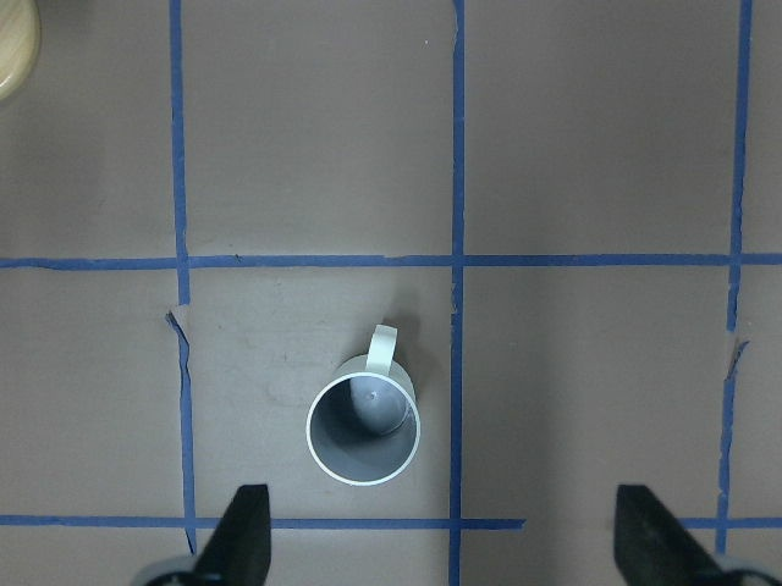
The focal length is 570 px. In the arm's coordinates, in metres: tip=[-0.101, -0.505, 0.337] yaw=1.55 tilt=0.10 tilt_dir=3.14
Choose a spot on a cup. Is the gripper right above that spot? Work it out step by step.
Cup: at (362, 420)
Where the gripper would land: (412, 355)
Offset right in the image ≈ -0.047 m
Offset up in the image ≈ -0.058 m
Image right, in the arm's axes = (cos(yaw), sin(yaw)) = (cos(1.55), sin(1.55)) = (0.021, 1.000)
Image up, in the arm's axes = (-sin(yaw), cos(yaw)) = (-1.000, 0.021)
Move = offset right × image right + offset up × image up = -0.047 × (0.021, 1.000) + (-0.058) × (-1.000, 0.021) = (0.057, -0.048) m
New position = tip + move = (-0.101, -0.505) + (0.057, -0.048) = (-0.044, -0.553) m
Length of the move = √(0.057² + (-0.048)²) = 0.075 m
Lined up (within 0.02 m)? 0.075 ≥ 0.02, so no
